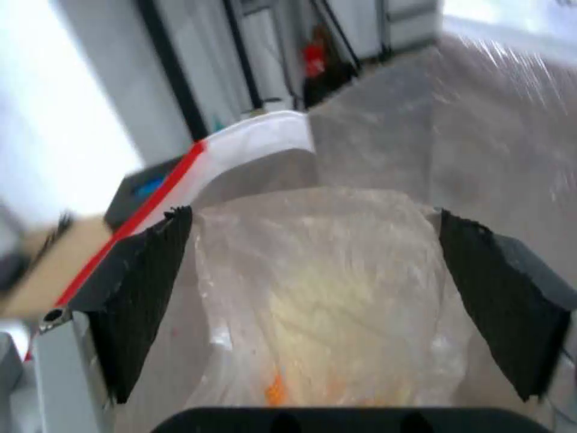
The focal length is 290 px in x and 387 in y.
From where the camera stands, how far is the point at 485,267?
9.0 centimetres

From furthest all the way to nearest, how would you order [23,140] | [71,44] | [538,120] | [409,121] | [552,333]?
1. [23,140]
2. [71,44]
3. [409,121]
4. [538,120]
5. [552,333]

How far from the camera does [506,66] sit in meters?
0.200

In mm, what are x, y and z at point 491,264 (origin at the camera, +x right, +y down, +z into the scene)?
(62, 11, 89)

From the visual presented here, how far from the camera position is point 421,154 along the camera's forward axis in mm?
268

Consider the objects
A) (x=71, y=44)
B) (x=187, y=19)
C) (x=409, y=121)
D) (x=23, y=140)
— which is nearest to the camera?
(x=409, y=121)

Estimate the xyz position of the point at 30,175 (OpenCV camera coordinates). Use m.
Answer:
(-0.696, -0.082, 0.785)

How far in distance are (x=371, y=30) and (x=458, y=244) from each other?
2.822 meters

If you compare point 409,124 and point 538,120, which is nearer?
point 538,120

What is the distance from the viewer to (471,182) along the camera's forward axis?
0.844 feet

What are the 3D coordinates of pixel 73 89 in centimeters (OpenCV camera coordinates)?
(-47.3, -20.8, 63.6)

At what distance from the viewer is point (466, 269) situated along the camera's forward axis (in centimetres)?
10.0

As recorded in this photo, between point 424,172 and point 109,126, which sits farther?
point 109,126

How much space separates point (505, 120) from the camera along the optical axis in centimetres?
21.3

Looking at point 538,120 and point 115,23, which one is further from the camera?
point 115,23

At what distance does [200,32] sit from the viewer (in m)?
1.024

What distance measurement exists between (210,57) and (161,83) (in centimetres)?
31.4

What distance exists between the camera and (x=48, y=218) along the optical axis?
86.7 cm

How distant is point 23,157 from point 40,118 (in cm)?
13.7

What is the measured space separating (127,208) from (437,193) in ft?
2.050

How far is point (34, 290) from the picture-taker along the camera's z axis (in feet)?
2.460

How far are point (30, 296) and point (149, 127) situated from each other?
438 mm

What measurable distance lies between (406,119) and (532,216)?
10.8 cm
